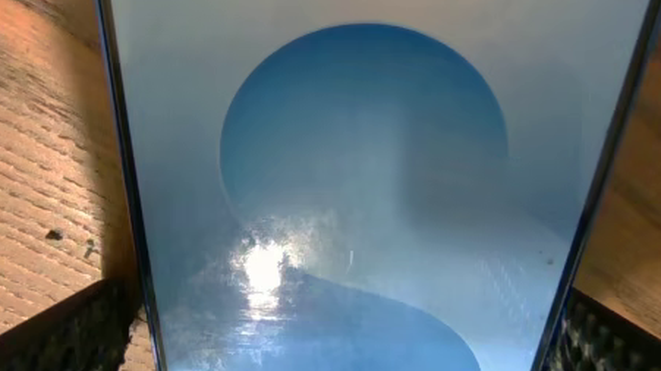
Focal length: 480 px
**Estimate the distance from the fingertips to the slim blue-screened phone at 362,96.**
Roughly 4.7 cm.

